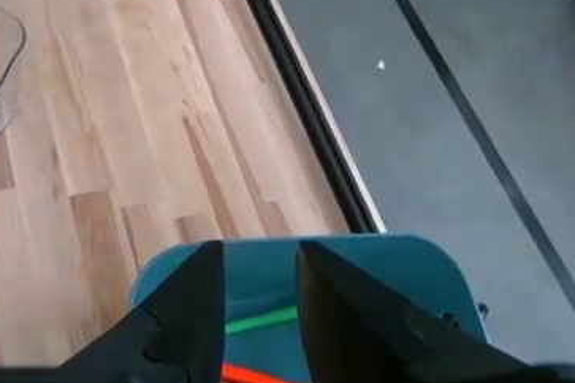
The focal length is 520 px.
Prompt: need the TCP aimed at the red-orange pen @ (258, 379), camera frame up or down?
Response: down

Prompt: Looking at the wrist feed, should the fingers be moved up or down to point at the green pen @ (262, 320)?
Response: down

Prompt: Still short of the green pen @ (262, 320) after the jaws advance 20 centimetres straight ahead? True or false?
Response: true

